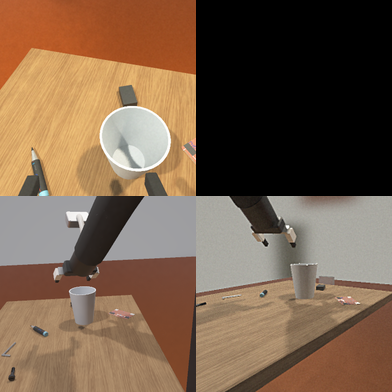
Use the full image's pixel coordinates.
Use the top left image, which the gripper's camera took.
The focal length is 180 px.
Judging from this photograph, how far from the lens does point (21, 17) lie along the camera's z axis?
2.041 metres

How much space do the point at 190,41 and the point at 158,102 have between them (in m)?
1.491

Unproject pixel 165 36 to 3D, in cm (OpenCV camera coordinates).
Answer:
(61.6, -56.4, 168.5)

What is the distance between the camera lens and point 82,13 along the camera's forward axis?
200.4cm

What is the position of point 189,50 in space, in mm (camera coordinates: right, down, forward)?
(772, -399, 1553)

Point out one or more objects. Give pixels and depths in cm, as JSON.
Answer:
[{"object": "cup", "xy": [134, 141], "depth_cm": 32.7}, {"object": "marker", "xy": [39, 172], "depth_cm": 31.5}, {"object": "block", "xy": [127, 96], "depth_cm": 39.4}]

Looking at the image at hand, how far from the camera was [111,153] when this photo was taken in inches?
12.44

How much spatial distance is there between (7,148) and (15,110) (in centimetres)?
8.9

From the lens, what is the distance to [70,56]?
0.505 m

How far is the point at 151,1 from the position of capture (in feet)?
6.731

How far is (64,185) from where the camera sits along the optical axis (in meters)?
0.313

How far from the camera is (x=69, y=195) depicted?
0.303 meters

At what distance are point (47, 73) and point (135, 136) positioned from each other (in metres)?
0.284

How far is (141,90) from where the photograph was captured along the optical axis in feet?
1.383

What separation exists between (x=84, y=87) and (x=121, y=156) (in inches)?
7.32
